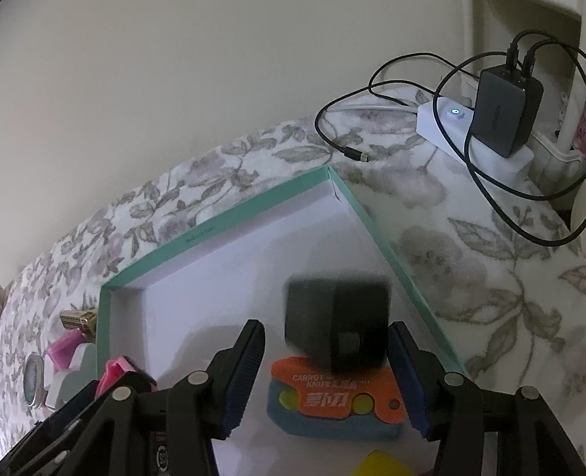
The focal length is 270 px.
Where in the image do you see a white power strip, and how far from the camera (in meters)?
(496,161), 0.166 meters

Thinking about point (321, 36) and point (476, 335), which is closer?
point (476, 335)

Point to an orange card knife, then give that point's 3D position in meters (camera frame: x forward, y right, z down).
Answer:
(339,394), at (0.113, 0.021, 0.074)

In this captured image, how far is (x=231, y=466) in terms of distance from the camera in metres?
0.12

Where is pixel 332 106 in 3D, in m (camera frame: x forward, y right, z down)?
(0.311, 0.045, -0.164)

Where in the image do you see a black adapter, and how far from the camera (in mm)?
(339, 323), 107 mm

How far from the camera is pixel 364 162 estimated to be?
23.6 centimetres

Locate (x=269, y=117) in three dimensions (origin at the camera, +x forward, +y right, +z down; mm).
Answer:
(356, -36, -168)

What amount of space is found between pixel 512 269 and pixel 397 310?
89 millimetres

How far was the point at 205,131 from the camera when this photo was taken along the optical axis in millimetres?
355

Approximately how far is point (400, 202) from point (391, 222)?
0.068 feet

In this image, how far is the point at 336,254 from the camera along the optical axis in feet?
0.61

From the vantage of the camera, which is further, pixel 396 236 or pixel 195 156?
pixel 195 156

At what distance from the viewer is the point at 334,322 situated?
10.7 centimetres

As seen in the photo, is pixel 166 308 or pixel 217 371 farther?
pixel 166 308

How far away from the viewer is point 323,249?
0.19 m

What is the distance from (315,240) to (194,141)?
0.27m

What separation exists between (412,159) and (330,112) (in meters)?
0.13

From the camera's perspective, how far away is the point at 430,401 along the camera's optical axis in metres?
0.06

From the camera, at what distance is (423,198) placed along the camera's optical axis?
19.5 cm
